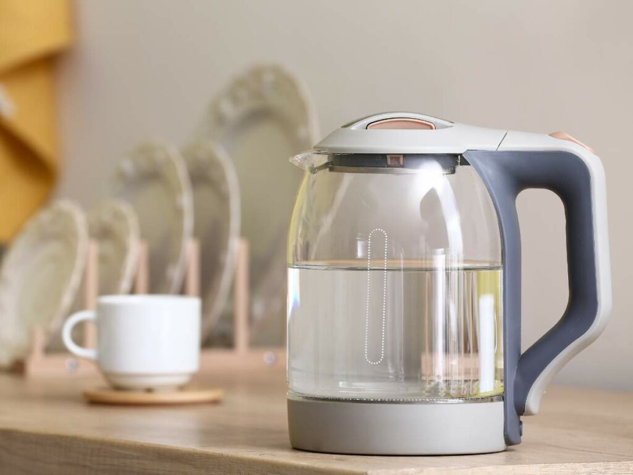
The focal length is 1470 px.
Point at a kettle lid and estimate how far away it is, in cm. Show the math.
Position in the image: (407, 135)
Endpoints: (314, 146), (504, 133)
Size in pixels = √((504 − 314)² + (146 − 133)²) = 190 px
True size ≈ 11.8 cm
Depth = focal length × true size / size in pixels = 1470 × 11.8 / 190 = 91.3 cm
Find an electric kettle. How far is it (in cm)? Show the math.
Position in the image: (431, 284)
Endpoints: (350, 451), (502, 130)
Size in pixels = √((502 − 350)² + (451 − 130)²) = 355 px
True size ≈ 22.2 cm
Depth = focal length × true size / size in pixels = 1470 × 22.2 / 355 = 91.9 cm
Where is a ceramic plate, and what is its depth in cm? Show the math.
Position in the image: (264, 176)
Endpoints: (262, 66), (269, 343)
Size in pixels = √((269 − 262)² + (343 − 66)²) = 277 px
True size ≈ 29.8 cm
Depth = focal length × true size / size in pixels = 1470 × 29.8 / 277 = 158.1 cm
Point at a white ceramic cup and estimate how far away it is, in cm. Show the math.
Position in the image: (141, 339)
Endpoints: (62, 333), (199, 344)
Size in pixels = √((199 − 62)² + (344 − 333)²) = 137 px
True size ≈ 11.3 cm
Depth = focal length × true size / size in pixels = 1470 × 11.3 / 137 = 121.2 cm
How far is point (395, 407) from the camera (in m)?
0.89
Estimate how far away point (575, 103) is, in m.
1.30
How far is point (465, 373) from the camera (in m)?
0.91
